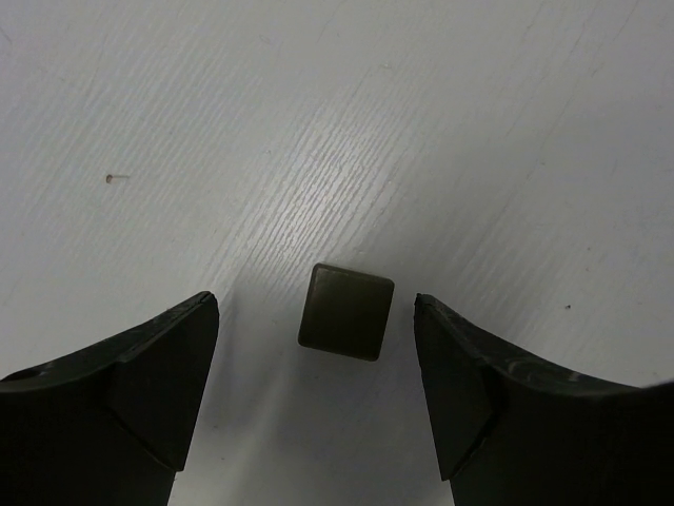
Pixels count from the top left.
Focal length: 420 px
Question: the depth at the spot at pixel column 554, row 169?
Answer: ~17.0 centimeters

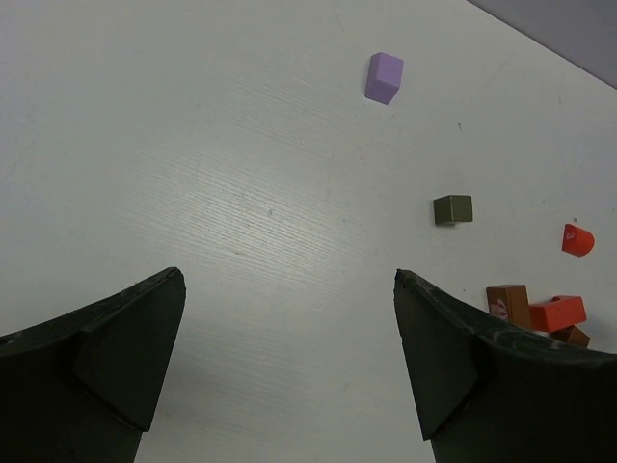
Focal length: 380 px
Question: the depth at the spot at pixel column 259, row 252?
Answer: ~37.2 centimeters

